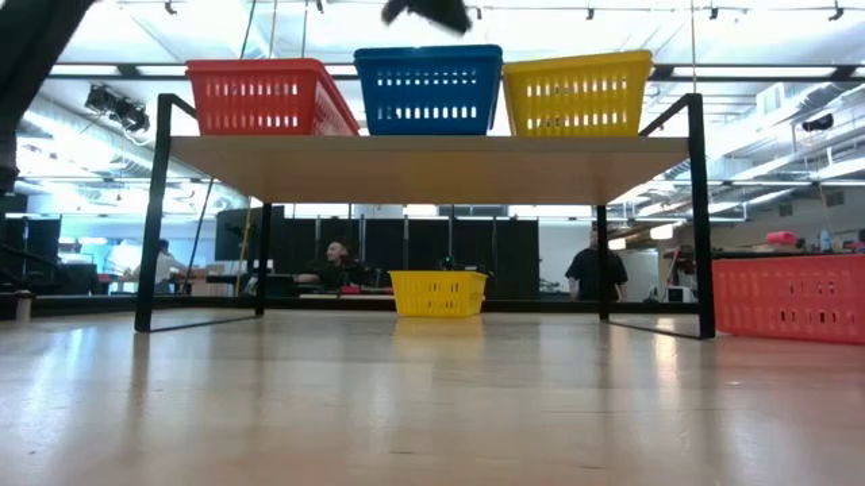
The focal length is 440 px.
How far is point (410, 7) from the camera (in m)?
0.562
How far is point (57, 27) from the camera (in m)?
0.414
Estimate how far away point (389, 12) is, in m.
0.591
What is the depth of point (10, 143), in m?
0.414
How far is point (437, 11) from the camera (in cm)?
56.2
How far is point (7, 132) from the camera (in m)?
0.408
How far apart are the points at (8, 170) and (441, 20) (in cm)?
48.8
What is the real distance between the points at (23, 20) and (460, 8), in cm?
43.5
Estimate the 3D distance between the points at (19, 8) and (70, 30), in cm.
4.1
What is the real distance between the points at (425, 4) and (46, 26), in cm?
39.0
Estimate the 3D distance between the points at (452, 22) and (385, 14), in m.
0.097
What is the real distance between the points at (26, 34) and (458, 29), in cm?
44.5
